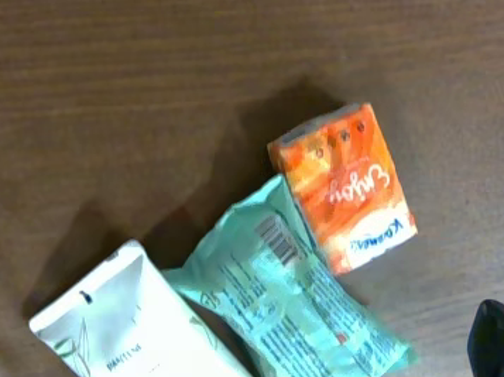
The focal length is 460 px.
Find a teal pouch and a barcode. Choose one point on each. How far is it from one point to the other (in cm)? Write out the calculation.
Teal pouch: pixel (253, 274), depth ~ 21.5 cm
Barcode: pixel (276, 236), depth ~ 22.0 cm
Offset across the image ~ 2.1 cm
Depth offset = 22.0 - 21.5 = 0.5 cm
Distance = sqrt(offset across the image**2 + depth offset**2) = sqrt(2.1**2 + 0.5**2) = 2.2 cm
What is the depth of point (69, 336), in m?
0.223
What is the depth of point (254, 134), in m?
0.239
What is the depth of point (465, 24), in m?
0.247
